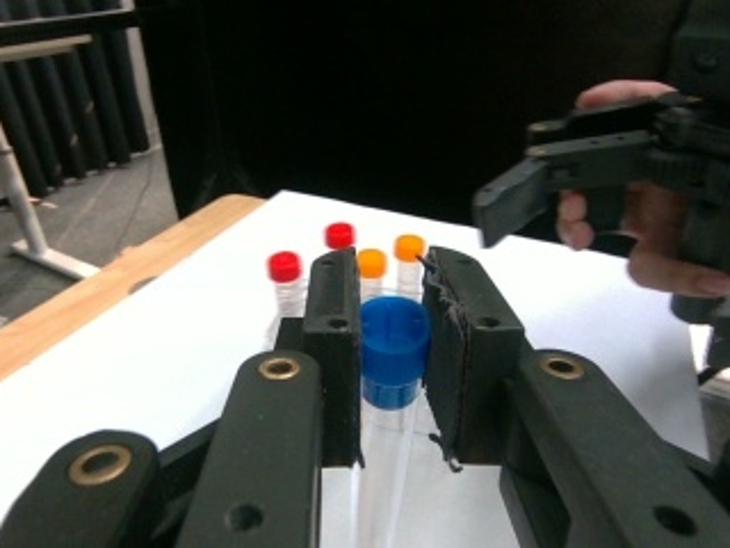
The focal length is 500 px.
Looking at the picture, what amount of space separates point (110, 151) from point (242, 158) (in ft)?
4.04

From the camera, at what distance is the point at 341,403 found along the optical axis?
0.07 metres

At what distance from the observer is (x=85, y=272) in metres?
1.56

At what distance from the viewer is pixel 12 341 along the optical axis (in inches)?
17.74

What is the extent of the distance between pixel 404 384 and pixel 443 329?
0.055ft

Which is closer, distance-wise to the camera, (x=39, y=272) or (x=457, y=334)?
(x=457, y=334)

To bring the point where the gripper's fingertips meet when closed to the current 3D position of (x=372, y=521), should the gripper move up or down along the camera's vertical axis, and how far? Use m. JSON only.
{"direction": "down", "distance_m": 0.052}

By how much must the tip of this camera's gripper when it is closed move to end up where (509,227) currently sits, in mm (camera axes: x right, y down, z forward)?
(59, -27, 110)

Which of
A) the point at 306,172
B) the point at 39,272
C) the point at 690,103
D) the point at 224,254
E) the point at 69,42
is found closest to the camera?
the point at 690,103

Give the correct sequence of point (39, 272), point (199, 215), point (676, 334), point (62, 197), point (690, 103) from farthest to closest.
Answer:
point (62, 197) > point (39, 272) > point (199, 215) > point (676, 334) > point (690, 103)

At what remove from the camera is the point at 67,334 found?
0.46 meters

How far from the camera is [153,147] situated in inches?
104.20

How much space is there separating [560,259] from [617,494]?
0.55 m

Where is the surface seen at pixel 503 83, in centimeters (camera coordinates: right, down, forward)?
(29.9, -41.6, 108.9)

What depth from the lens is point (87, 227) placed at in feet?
6.24

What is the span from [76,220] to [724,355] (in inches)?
87.48

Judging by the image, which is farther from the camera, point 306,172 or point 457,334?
point 306,172

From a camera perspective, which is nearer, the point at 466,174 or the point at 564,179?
the point at 564,179

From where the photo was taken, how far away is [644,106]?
222 millimetres

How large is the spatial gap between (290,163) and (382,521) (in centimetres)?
139.9

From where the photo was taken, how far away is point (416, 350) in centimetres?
8.5

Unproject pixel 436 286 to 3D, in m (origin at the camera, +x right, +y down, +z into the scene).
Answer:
(0.012, 0.002, 0.083)

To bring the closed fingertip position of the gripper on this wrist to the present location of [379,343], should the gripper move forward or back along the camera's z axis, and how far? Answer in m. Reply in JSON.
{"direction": "back", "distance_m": 0.028}

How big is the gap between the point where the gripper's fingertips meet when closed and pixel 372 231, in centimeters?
49.2

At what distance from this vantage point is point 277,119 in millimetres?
1389

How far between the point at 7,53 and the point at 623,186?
4.211 ft

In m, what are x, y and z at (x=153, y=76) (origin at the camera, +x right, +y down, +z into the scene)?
(-0.587, -0.549, 1.340)
